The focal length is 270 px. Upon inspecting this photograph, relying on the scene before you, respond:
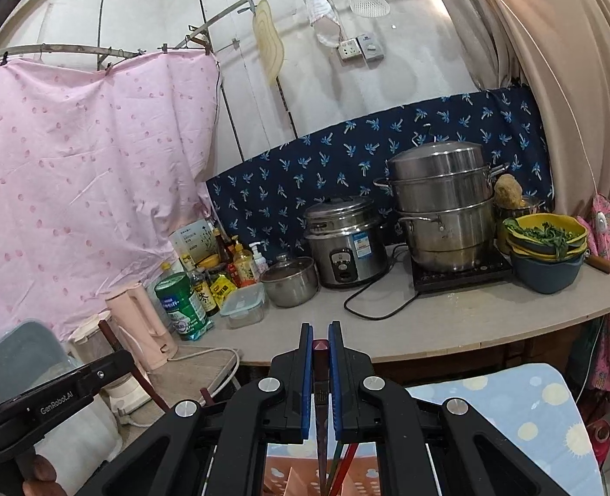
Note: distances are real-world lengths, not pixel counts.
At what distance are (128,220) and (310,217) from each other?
640mm

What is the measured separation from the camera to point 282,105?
42.16 inches

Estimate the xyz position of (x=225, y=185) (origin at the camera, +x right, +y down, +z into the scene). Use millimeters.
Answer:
(-367, -288, 1177)

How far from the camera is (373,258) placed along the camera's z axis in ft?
2.636

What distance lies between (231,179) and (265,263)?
409 millimetres

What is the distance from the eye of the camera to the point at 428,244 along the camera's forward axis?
24.79 inches

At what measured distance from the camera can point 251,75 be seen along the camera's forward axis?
1058 millimetres

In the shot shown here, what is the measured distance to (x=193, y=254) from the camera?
1069mm

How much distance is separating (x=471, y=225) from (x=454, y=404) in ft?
2.065

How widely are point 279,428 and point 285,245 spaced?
1.170 metres

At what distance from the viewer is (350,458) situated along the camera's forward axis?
0.194 meters

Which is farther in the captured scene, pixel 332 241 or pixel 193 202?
pixel 193 202

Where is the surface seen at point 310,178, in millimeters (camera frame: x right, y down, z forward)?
(20, -273, 1036)

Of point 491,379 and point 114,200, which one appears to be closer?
point 491,379

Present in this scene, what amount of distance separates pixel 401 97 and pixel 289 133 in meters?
0.503

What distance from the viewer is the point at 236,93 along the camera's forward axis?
3.633 ft

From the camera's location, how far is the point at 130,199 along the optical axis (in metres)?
0.828

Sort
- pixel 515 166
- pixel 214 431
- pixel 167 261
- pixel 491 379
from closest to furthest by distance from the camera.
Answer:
1. pixel 214 431
2. pixel 491 379
3. pixel 515 166
4. pixel 167 261

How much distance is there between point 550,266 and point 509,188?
29.1 cm

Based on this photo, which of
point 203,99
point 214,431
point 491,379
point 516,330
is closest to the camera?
point 214,431

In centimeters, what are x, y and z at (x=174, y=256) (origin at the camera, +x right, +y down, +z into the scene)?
(-54.6, 2.9, 103.4)

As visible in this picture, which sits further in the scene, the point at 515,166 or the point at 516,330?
the point at 515,166

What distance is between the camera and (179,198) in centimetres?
104.0
